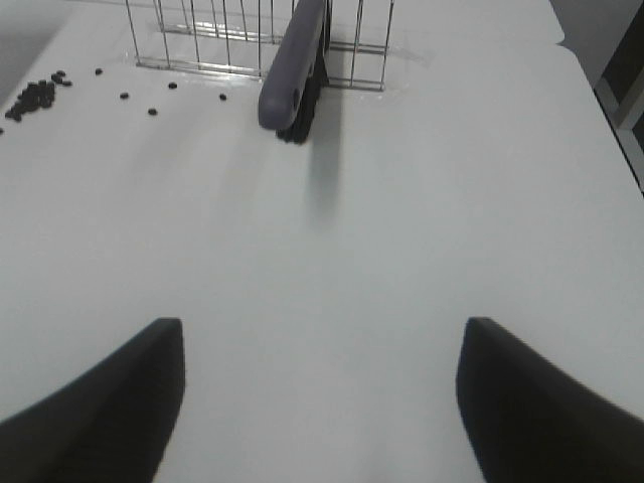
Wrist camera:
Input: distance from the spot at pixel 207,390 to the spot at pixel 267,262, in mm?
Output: 115 mm
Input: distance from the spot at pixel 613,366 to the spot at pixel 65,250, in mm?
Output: 435 mm
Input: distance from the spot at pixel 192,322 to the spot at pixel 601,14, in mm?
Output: 1055 mm
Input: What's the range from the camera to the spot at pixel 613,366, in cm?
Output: Roughly 37.4 cm from the viewpoint.
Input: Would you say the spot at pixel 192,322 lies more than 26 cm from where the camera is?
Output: Yes
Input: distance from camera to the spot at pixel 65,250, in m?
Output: That's 0.418 m.
